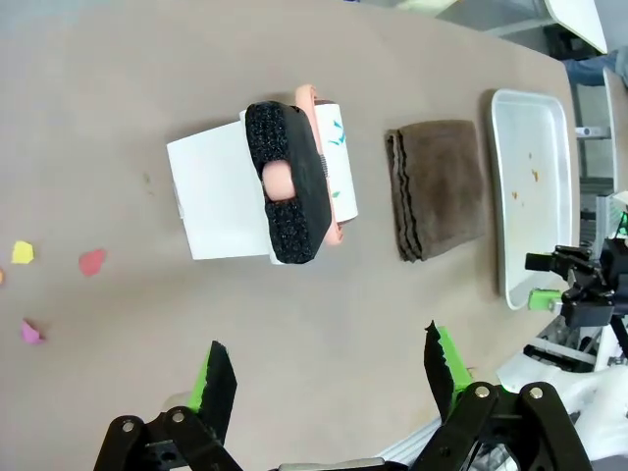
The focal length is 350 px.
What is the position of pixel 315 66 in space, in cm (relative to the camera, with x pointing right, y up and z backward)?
(-0.6, 19.0, -32.5)

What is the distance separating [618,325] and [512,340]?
0.307 m

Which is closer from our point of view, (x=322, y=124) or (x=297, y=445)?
(x=322, y=124)

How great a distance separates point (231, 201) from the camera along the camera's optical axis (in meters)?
0.260

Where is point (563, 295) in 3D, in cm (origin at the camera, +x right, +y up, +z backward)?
(25.2, -4.3, -30.7)

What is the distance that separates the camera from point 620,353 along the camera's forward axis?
169.2 cm

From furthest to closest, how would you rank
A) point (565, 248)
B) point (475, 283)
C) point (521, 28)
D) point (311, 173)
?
point (521, 28) → point (475, 283) → point (565, 248) → point (311, 173)

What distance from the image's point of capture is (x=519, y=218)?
556 mm

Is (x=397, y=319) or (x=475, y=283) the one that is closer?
(x=397, y=319)

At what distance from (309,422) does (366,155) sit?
1.035 feet

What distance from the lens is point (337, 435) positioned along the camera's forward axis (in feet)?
1.371

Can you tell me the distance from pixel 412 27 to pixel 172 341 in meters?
0.456

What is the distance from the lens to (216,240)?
0.279 metres

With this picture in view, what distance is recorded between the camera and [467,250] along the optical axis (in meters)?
0.488

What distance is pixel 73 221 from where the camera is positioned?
24.0cm

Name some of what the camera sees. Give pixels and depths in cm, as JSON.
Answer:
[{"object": "cloth", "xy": [438, 187], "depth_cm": 41.8}]

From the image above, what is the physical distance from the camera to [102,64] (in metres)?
0.227

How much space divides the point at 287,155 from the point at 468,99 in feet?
1.336
